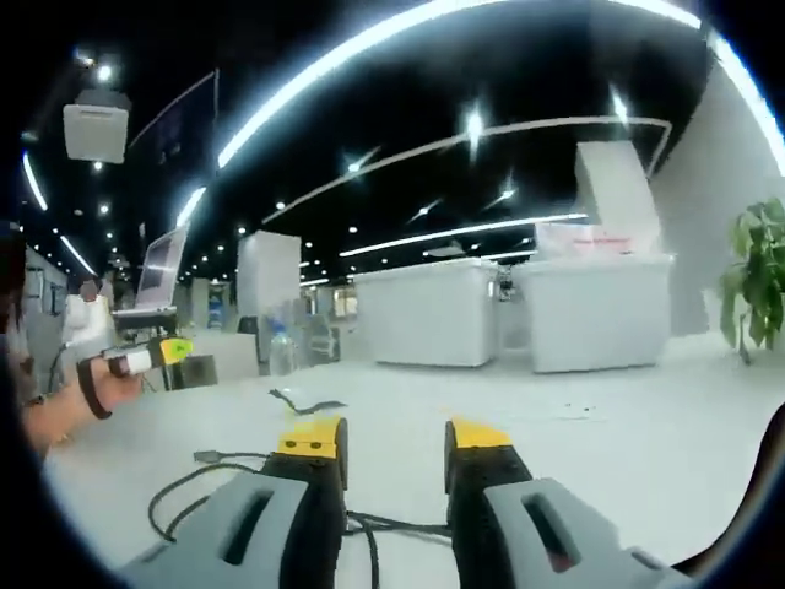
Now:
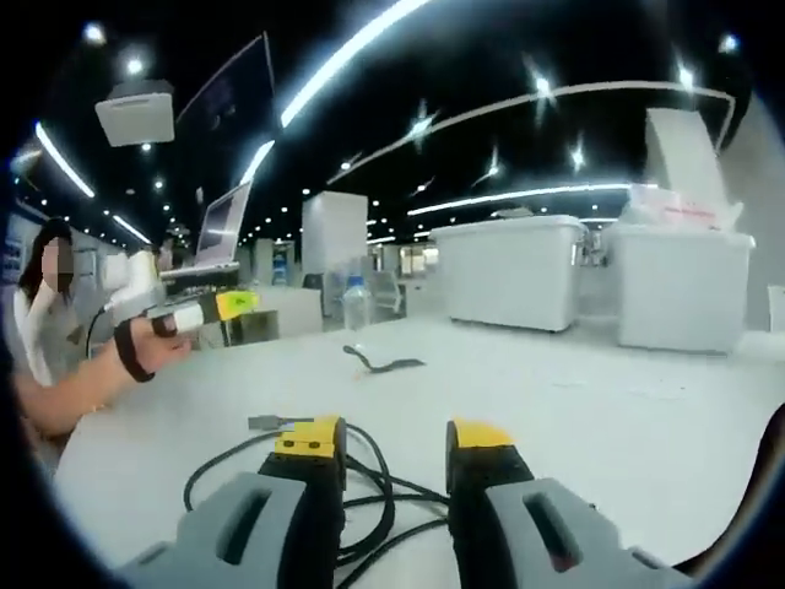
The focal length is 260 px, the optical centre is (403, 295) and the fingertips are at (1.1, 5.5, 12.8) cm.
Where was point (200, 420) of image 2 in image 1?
[150, 455]
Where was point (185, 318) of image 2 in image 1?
[136, 361]
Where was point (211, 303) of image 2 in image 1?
[157, 349]
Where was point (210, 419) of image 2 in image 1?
[159, 454]
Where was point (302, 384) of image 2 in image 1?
[237, 424]
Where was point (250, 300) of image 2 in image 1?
[188, 347]
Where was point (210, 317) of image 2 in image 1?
[156, 361]
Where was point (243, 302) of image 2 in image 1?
[182, 349]
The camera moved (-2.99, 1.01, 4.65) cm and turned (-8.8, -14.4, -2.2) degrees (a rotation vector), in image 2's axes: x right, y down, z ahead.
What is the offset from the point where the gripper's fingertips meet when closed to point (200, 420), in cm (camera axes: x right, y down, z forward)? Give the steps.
Match in image 1: (150, 455)
Lens distortion: too large to triangulate
Depth ≈ 18.9 cm
Right of the camera ≈ -21.7 cm
Down from the camera ≈ 13.4 cm
Offset = (right, down, depth) − fingertips = (-21.7, 13.4, 18.9) − (1.1, 5.5, 12.8) = (-22.8, 7.9, 6.1) cm
Would closing now pinch that exact spot? no
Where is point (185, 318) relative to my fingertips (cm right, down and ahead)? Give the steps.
Match in image 1: (136, 361)
Lens distortion: too large to triangulate
Depth ≈ 18.8 cm
Right of the camera ≈ -21.5 cm
Down from the camera ≈ 2.3 cm
Offset = (right, down, depth) − fingertips = (-21.5, 2.3, 18.8) − (1.1, 5.5, 12.8) = (-22.6, -3.2, 6.0) cm
Would closing now pinch that exact spot? no
